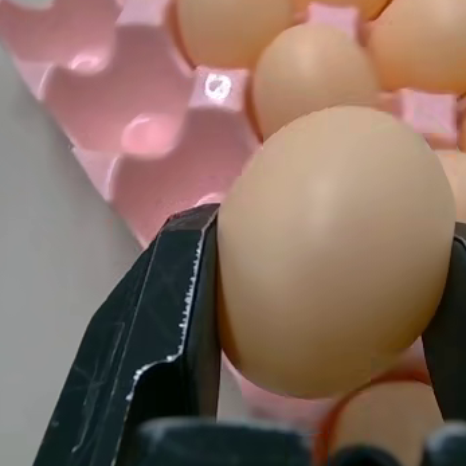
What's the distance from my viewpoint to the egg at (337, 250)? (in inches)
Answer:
2.8 in
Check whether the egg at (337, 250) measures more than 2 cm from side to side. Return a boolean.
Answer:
True
